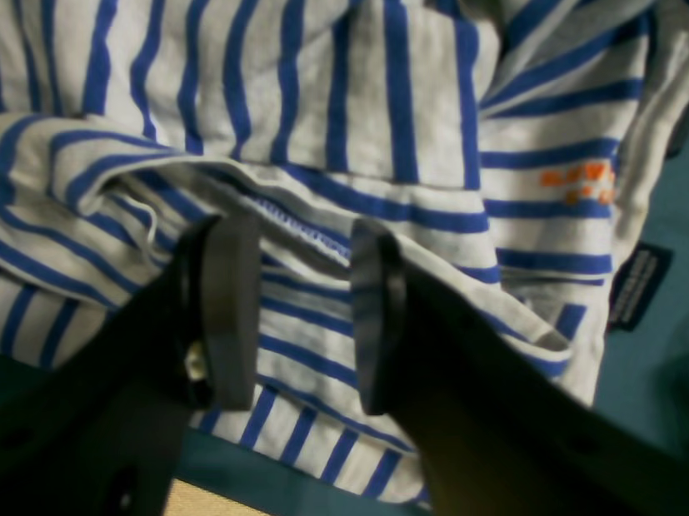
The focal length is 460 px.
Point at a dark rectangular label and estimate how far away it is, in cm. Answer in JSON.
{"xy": [636, 286], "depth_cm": 16.4}
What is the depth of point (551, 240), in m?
0.147
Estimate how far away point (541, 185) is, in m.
0.150
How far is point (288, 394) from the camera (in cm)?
17.9
